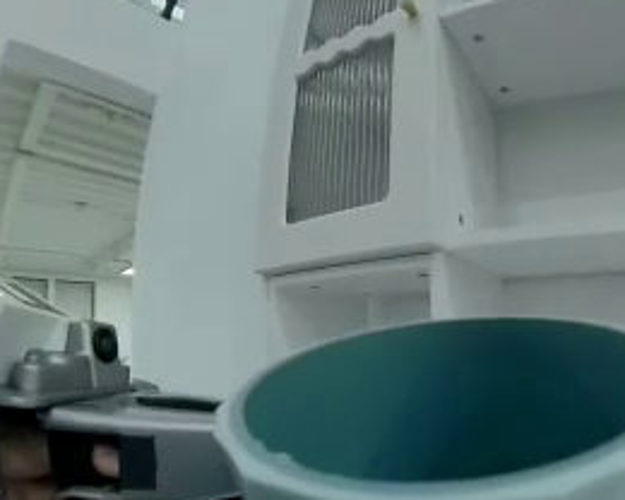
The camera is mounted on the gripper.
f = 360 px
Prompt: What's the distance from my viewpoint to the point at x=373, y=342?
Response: 9.1 cm

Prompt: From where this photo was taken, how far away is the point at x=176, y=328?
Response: 132.3 cm

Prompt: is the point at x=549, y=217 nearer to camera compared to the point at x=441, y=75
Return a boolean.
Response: false

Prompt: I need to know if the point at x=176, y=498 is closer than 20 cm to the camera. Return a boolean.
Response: true

